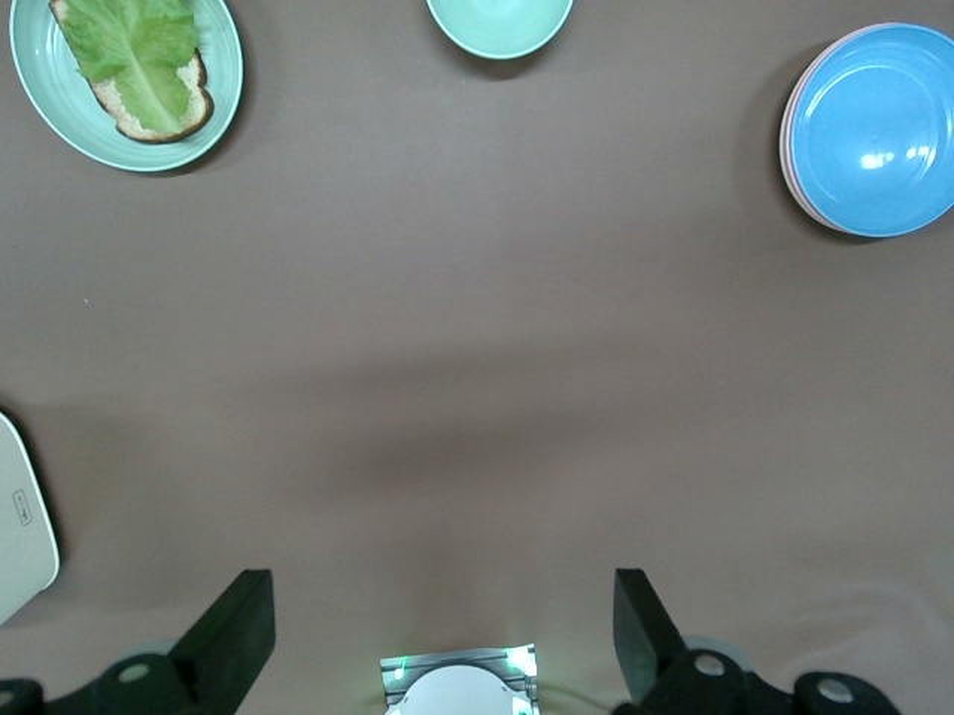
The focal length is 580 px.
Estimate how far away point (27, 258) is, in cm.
58.0
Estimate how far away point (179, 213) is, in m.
0.577
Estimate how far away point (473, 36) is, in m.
0.533
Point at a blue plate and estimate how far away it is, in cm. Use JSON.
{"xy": [872, 115], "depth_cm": 57.8}
